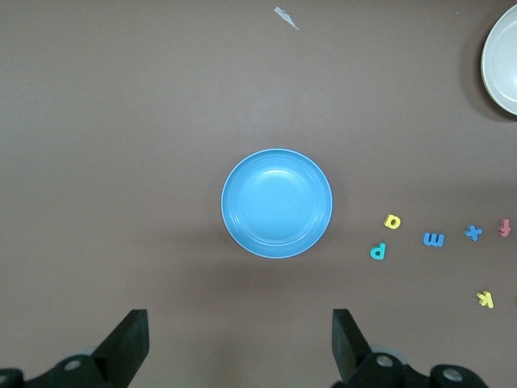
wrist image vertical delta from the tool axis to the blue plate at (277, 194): 3 cm up
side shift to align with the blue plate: 4 cm right
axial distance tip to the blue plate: 41 cm
